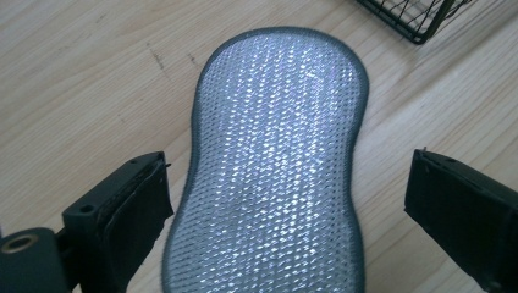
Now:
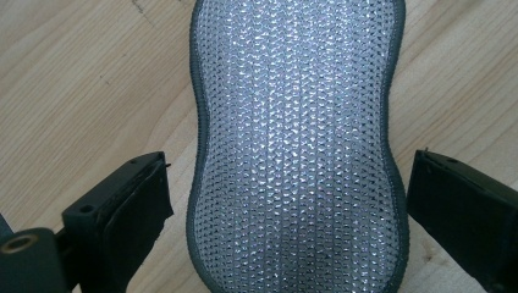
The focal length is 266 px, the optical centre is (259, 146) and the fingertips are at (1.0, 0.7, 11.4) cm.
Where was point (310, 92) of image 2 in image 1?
[285, 142]
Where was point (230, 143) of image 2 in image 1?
[213, 178]
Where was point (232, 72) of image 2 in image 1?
[224, 120]
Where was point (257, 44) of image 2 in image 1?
[246, 100]
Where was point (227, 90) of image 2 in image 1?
[217, 134]
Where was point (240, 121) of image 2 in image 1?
[223, 160]
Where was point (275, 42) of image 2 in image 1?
[261, 100]
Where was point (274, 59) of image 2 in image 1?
[258, 113]
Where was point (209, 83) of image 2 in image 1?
[204, 127]
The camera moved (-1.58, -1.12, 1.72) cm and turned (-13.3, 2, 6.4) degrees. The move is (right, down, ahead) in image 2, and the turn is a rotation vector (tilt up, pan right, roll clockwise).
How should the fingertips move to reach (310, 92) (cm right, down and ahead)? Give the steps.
Match in image 1: (285, 142)
Lens distortion: small
With the camera's turn undone = (285, 142) rotated by (13.3, -2, -6.4) degrees = (272, 77)
Shift in x = 272 − 310 = -38 px
Pixels from centre = 272 − 259 = 13 px
Depth = (focal length × move right − pixels from centre × move ahead) / shift = (266 × (-1.58) − 13 × 1.72) / (-38) = (-420.28 − 22.36) / (-38) = -442.64 / (-38) = 11.6 cm
Right of the camera = (x − centre x) × depth / focal length = (310 − 259) × 11.6 / 266 = 2.2 cm
Down from the camera = (y − centre y) × depth / focal length = (92 − 146) × 11.6 / 266 = -2.4 cm
Offset = (right, down, depth) − fingertips = (2.2, -2.4, 11.6) − (1.0, 0.7, 11.4) = (1.2, -3.1, 0.2) cm
Would closing now pinch that exact spot? no
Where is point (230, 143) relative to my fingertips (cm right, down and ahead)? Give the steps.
Match in image 1: (213, 178)
Lens distortion: small
With the camera's turn undone = (213, 178) rotated by (13.3, -2, -6.4) degrees = (204, 122)
Shift in x = 204 − 230 = -26 px
Pixels from centre = 204 − 259 = -55 px
Depth = (focal length × move right − pixels from centre × move ahead) / shift = (266 × (-1.58) − (-55) × 1.72) / (-26) = (-420.28 − (-94.6)) / (-26) = -325.68 / (-26) = 12.5 cm
Right of the camera = (x − centre x) × depth / focal length = (230 − 259) × 12.5 / 266 = -1.4 cm
Down from the camera = (y − centre y) × depth / focal length = (143 − 146) × 12.5 / 266 = -0.1 cm
Offset = (right, down, depth) − fingertips = (-1.4, -0.1, 12.5) − (1.0, 0.7, 11.4) = (-2.4, -0.8, 1.1) cm
Would closing now pinch that exact spot? maybe
